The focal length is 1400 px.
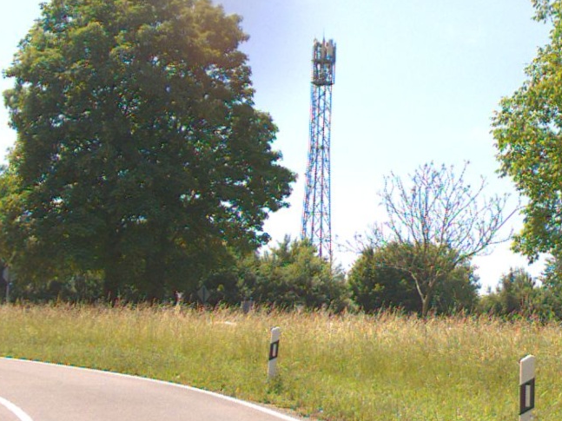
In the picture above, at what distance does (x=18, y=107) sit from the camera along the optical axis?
58.9 meters

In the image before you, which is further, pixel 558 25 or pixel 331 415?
pixel 558 25

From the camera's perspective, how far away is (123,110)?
56.1 metres

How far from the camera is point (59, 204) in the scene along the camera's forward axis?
2371 inches

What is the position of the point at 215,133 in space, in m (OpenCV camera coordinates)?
(-2.62, -3.01, 58.73)

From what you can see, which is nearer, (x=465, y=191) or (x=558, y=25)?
(x=558, y=25)

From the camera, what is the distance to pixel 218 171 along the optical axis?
58508mm

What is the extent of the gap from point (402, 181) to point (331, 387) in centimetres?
1502

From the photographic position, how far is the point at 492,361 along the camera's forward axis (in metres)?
21.1

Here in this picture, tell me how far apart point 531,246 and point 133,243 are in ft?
84.0

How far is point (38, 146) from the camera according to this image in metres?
55.2

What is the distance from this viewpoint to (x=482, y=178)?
3664 centimetres

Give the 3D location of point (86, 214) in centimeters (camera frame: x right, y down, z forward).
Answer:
(-715, 18, 5369)

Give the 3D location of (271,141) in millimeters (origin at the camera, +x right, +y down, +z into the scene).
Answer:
(-395, -2913, 62632)

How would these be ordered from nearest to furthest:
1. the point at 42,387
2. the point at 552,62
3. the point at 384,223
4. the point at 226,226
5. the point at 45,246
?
the point at 42,387
the point at 552,62
the point at 384,223
the point at 45,246
the point at 226,226

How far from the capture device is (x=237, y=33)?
62.2m

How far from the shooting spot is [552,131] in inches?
1195

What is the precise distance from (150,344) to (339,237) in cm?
610

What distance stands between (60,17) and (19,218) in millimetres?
7973

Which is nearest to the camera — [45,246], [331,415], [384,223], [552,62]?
[331,415]

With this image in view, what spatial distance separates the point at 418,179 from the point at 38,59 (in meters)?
24.8

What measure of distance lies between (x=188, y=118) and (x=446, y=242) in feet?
67.7
